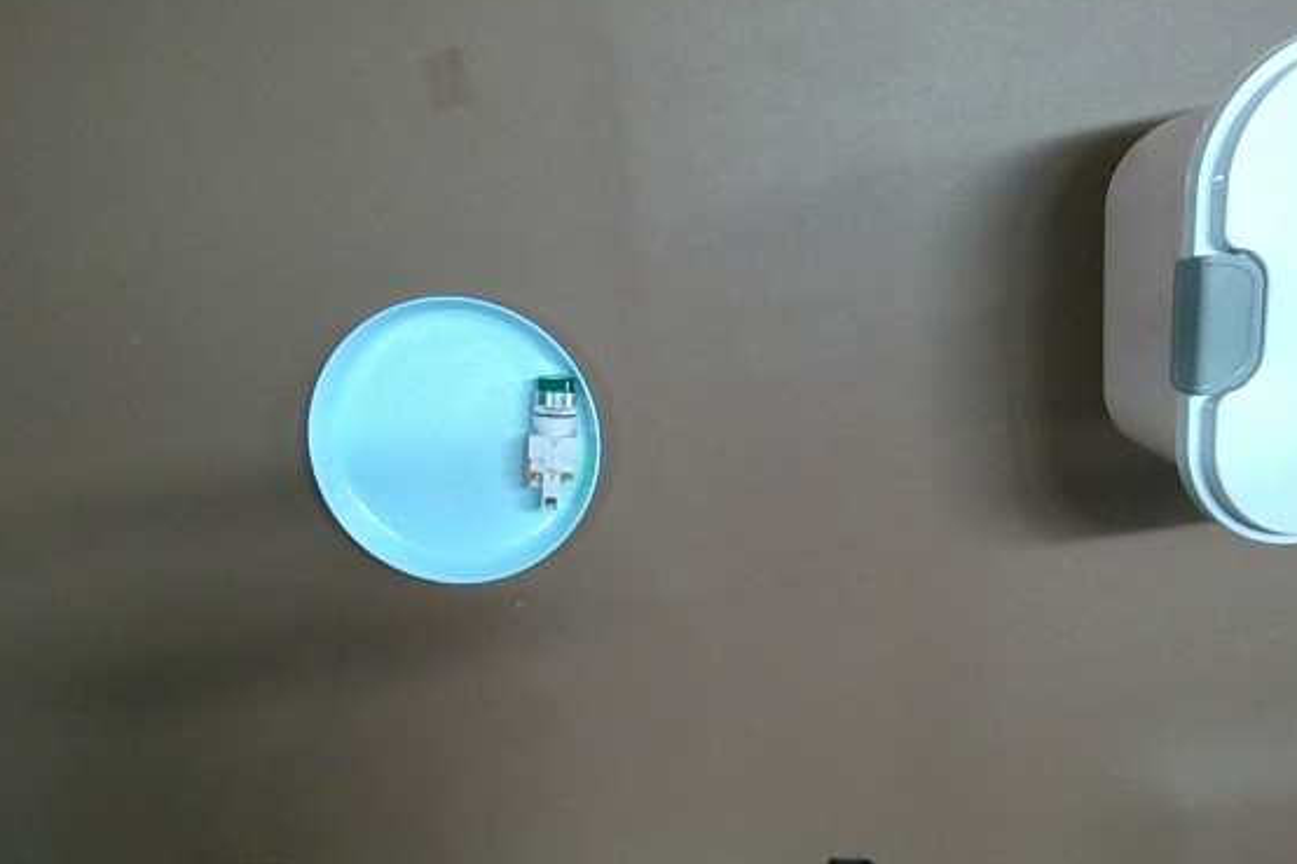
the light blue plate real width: 18.6 cm.
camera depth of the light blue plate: 58.6 cm.
